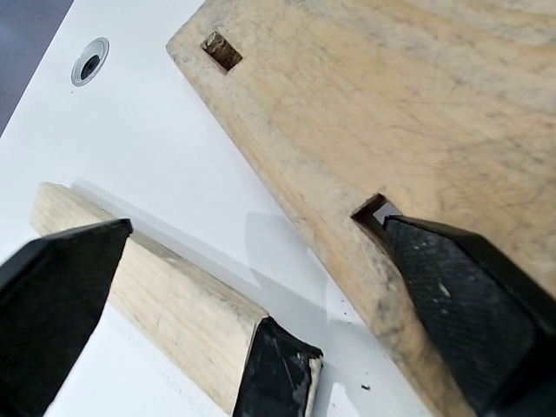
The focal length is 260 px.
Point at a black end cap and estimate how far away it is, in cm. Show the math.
Location: (276, 365)
Opposite edges: (244, 364), (318, 382)
Span in pixels = √((318 - 244)² + (382 - 364)²) = 76 px
Actual span ≈ 2.9 cm
Distance from the camera = focal length × actual span / span in pixels = 260 × 2.9 / 76 = 9.9 cm
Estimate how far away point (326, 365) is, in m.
0.103
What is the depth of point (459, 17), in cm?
10.9
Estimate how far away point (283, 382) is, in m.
0.099
